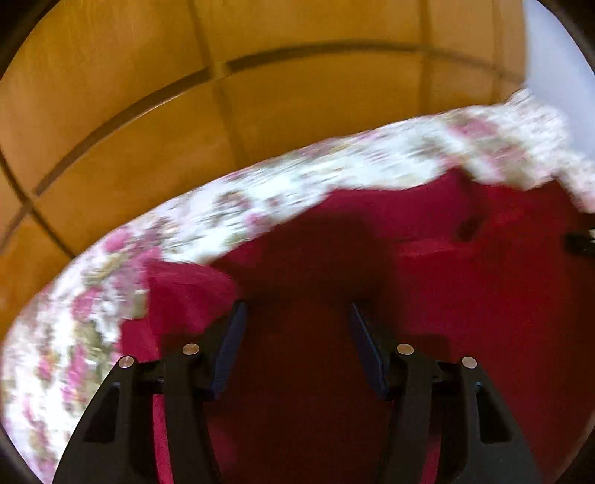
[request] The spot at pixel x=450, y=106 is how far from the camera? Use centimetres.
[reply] I'd estimate 37.3cm.
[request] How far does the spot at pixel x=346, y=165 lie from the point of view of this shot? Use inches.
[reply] It's roughly 10.3in from the lens.
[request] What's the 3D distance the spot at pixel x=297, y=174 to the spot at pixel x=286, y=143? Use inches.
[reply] Around 3.6in, point to point.
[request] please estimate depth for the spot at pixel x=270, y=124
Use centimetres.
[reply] Around 29.0cm.
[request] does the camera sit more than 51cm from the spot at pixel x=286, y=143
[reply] no
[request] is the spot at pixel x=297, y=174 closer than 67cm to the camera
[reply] yes
